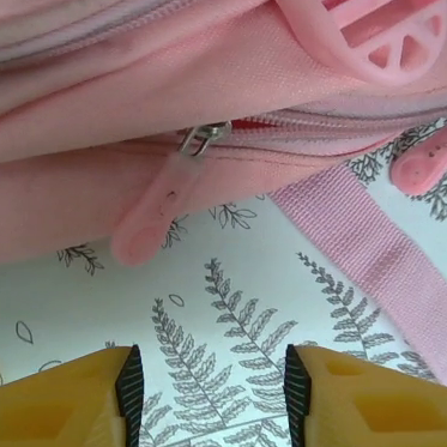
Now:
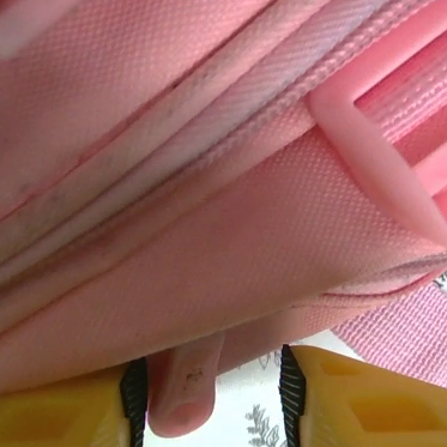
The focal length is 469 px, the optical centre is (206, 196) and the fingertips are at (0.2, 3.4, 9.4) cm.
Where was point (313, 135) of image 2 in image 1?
[266, 9]
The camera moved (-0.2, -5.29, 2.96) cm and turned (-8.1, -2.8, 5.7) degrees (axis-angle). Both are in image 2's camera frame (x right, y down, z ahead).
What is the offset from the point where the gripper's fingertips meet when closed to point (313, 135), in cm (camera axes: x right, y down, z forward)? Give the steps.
Match in image 1: (266, 9)
Lens distortion: small
Without the rotation = (266, 9) rotated by (8.1, 2.8, -5.7) degrees = (271, -81)
Shift in y = -81 - 135 = -216 px
Pixels from centre = -81 - 196 = -277 px
Depth = (focal length · move down - pixels from centre · move ahead) / shift = (469 · (-5.29) - (-277) · 2.96) / (-216) = (-2481.01 - (-819.92)) / (-216) = -1661.09 / (-216) = 7.7 cm
Right of the camera = (x - centre x) · depth / focal length = (313 - 206) · 7.7 / 469 = 1.8 cm
Down from the camera = (y - centre y) · depth / focal length = (135 - 196) · 7.7 / 469 = -1.0 cm
From the fingertips = (right, down, depth) - fingertips = (1.8, -1.0, 7.7) - (0.2, 3.4, 9.4) = (1.6, -4.4, -1.7) cm
Between the fingers? no
